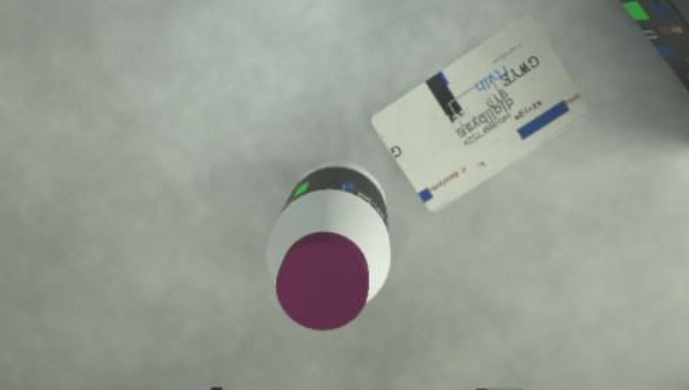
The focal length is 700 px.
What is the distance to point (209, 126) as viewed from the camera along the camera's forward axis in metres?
0.327

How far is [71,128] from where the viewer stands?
33.0 cm

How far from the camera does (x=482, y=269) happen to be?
337mm

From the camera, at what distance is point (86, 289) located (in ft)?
1.135

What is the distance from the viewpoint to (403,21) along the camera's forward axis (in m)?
0.314

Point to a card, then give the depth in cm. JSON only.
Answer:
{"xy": [481, 113], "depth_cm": 32.0}

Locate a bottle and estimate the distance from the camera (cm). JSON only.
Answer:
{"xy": [330, 245], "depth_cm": 22.3}

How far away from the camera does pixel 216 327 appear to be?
348 millimetres

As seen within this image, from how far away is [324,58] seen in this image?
0.318 m

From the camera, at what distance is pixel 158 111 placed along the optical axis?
32.6cm
